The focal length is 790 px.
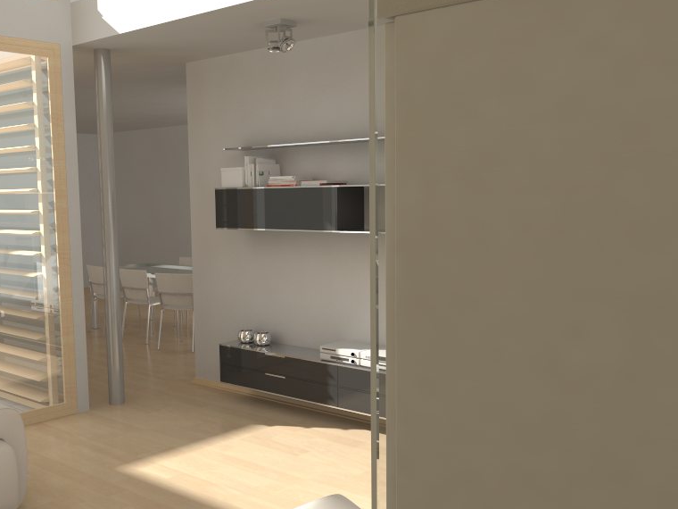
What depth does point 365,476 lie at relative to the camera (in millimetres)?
4499

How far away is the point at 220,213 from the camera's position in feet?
19.6

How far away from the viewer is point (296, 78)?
5.79m

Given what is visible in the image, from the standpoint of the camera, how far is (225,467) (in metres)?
4.64

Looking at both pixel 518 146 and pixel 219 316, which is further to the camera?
pixel 219 316

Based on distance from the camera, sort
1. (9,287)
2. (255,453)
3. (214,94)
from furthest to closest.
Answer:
(214,94) > (9,287) > (255,453)

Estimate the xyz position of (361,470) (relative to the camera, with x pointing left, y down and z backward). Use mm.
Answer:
(-133, 1260, -4602)

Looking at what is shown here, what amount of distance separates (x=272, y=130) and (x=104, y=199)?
1.37 meters

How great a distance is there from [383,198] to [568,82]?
4.1 inches

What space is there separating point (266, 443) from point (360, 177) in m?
1.90

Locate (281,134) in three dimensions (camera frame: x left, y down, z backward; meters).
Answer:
(0.43, -0.89, -5.93)

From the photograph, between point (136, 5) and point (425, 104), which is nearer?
point (425, 104)

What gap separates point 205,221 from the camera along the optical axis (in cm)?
654

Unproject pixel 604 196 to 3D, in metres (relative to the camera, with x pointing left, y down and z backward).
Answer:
(-0.10, -0.02, -0.32)

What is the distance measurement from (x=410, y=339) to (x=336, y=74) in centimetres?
533

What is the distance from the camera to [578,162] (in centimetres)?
33

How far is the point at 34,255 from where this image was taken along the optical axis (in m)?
5.49

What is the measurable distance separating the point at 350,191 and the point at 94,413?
2.53m

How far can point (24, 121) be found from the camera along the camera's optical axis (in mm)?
5406

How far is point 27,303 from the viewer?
547 cm

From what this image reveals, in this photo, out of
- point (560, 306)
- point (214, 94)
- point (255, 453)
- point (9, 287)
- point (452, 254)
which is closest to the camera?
point (560, 306)

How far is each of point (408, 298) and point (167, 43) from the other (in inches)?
223
